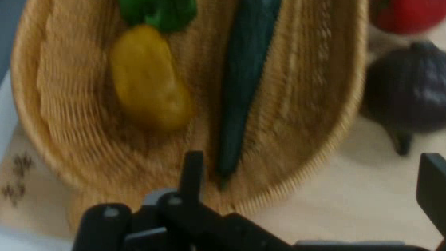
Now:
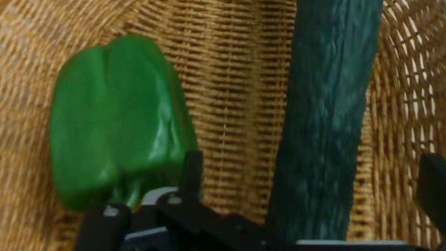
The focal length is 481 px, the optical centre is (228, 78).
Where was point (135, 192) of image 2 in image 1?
[160, 4]
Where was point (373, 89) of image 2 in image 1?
out of view
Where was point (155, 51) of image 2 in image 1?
out of view
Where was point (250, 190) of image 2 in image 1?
[225, 30]
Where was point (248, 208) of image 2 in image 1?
[223, 39]
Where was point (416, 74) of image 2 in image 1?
out of view
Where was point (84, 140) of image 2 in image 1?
out of view
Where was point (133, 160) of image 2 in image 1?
out of view
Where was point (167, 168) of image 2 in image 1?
out of view
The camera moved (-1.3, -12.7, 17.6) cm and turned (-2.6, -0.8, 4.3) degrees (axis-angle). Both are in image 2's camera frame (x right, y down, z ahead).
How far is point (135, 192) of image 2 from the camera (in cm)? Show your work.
Same point in image 1: (160, 4)
Lens distortion: small
With the camera's turn undone = (160, 4) rotated by (2.6, 0.8, -4.3) degrees = (160, -13)
Disparity in y = -13 - 192 = -205 px
Pixels from centre = -13 - 78 = -91 px
Depth = (focal length * move down - pixels from centre * move ahead) / disparity = (481 * (-12.7) - (-91) * 17.6) / (-205) = (-6108.7 - (-1601.6)) / (-205) = -4507.1 / (-205) = 22.0 cm
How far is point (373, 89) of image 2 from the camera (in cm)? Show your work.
Same point in image 1: out of view, so can't triangulate
Depth by eye ~ 28.5 cm
